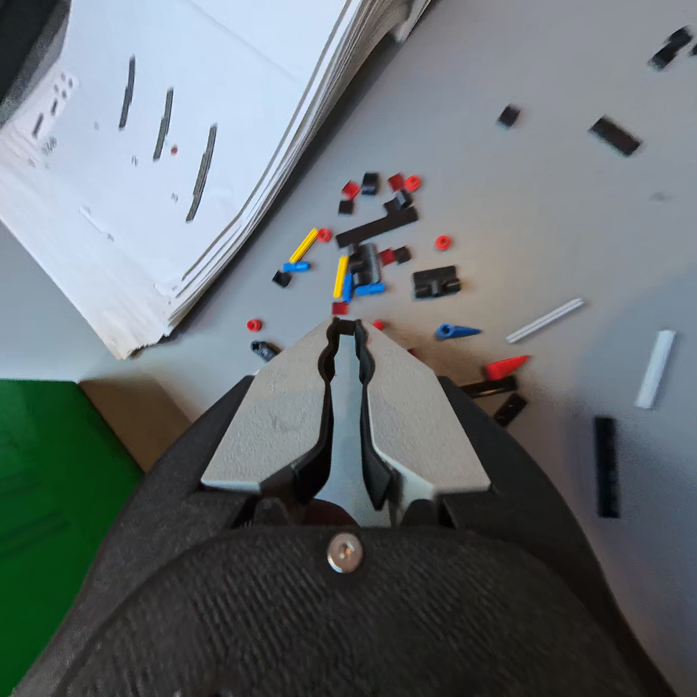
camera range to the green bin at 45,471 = 141mm
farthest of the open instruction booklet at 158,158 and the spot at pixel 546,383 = the open instruction booklet at 158,158
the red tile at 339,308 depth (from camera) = 169mm
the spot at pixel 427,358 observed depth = 163mm
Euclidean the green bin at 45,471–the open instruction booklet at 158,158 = 184mm
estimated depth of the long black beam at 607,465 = 144mm
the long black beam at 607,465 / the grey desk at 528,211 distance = 136mm
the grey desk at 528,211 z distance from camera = 158mm
